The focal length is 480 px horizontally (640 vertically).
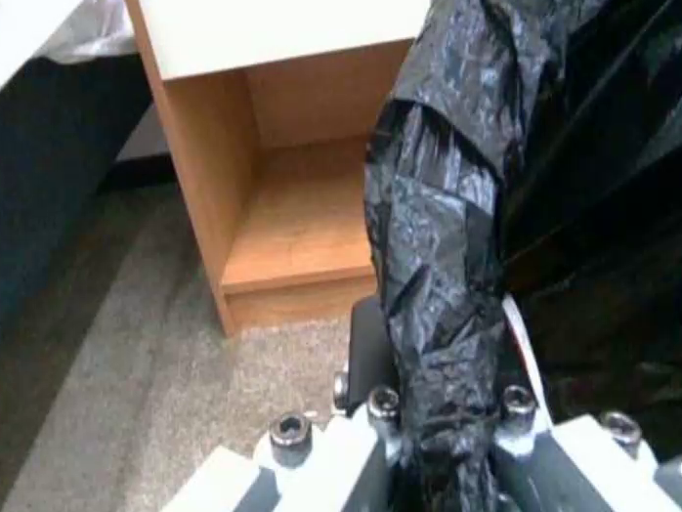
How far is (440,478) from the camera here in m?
0.09

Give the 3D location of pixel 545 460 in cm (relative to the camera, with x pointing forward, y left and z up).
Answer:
(8.2, -3.7, -2.8)

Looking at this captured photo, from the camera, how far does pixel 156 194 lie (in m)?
0.98

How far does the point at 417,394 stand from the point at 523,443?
22 millimetres

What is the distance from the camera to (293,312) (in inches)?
26.22

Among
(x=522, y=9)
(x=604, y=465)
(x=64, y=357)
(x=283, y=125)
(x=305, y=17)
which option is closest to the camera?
(x=604, y=465)

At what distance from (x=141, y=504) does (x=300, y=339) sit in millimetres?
238

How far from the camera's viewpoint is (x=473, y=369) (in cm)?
9.2

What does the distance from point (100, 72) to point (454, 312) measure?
0.62m

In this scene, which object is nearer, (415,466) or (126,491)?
(415,466)

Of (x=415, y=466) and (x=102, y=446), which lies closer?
(x=415, y=466)

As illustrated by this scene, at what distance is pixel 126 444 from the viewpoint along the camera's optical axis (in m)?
0.59

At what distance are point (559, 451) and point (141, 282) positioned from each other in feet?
2.63

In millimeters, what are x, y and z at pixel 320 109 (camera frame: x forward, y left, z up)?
(848, 34, 190)

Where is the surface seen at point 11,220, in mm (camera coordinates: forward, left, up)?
(451, 297, 23)

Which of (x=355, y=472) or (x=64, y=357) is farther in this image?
(x=64, y=357)

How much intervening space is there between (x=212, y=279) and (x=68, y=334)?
10.56 inches

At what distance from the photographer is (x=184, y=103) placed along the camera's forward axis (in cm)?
57.1

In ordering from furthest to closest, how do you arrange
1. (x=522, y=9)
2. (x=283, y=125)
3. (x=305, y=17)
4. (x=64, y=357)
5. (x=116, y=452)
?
(x=283, y=125) → (x=64, y=357) → (x=116, y=452) → (x=305, y=17) → (x=522, y=9)

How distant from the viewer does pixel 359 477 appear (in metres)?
0.08

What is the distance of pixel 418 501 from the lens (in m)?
0.09

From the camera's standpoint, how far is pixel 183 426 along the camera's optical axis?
58.9 cm

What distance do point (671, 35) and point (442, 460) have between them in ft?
0.41
